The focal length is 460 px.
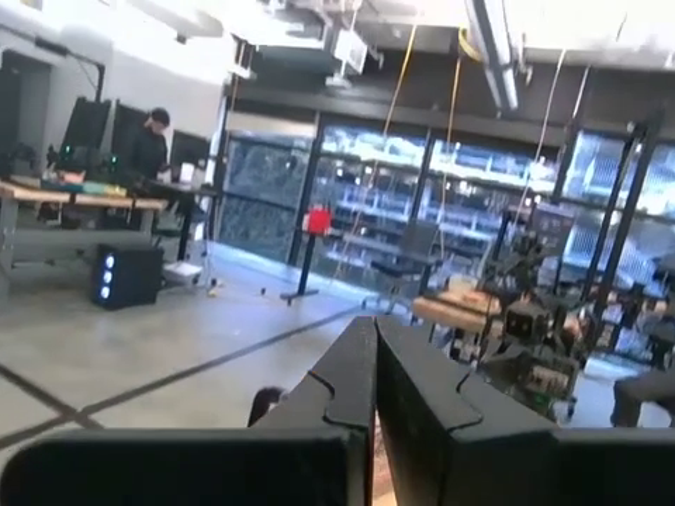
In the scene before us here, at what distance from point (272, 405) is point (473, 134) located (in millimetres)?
4409

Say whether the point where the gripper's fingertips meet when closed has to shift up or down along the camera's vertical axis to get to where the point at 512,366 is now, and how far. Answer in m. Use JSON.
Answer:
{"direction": "down", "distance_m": 0.138}

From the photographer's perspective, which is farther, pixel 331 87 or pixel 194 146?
pixel 331 87

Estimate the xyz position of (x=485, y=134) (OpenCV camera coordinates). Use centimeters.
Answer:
(151.2, -121.0, 463.8)

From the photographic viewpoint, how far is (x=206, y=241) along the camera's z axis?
18.781 feet

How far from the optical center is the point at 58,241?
3385 millimetres

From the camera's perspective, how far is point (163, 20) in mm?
4411

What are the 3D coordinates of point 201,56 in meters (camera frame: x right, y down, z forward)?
(-1.484, -2.146, 4.978)

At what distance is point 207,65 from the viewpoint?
5.027 meters

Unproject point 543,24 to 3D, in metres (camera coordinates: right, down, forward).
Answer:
(1.718, -1.906, 3.782)

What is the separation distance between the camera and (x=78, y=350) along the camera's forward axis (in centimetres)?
280.6

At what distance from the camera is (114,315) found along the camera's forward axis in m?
3.498

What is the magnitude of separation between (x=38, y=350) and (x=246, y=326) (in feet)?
5.160

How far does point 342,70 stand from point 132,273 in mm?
3115

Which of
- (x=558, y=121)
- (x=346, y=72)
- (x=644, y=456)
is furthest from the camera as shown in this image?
(x=346, y=72)

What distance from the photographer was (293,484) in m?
0.035

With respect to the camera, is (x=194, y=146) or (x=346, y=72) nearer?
(x=194, y=146)

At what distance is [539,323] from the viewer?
674mm

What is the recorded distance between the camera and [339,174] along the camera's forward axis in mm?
5214

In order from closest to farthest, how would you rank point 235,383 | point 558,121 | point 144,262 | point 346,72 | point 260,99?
point 235,383 → point 144,262 → point 558,121 → point 346,72 → point 260,99

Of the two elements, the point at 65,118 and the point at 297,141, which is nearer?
the point at 65,118

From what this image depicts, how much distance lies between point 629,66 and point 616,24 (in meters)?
0.681

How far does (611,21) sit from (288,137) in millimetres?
3341

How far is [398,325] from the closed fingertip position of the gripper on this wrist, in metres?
0.012

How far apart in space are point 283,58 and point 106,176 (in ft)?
8.397

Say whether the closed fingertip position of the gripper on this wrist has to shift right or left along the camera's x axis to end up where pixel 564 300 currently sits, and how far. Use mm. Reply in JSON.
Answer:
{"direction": "right", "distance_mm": 359}

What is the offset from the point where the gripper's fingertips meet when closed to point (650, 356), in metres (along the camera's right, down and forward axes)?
(1.296, 0.411, 1.767)
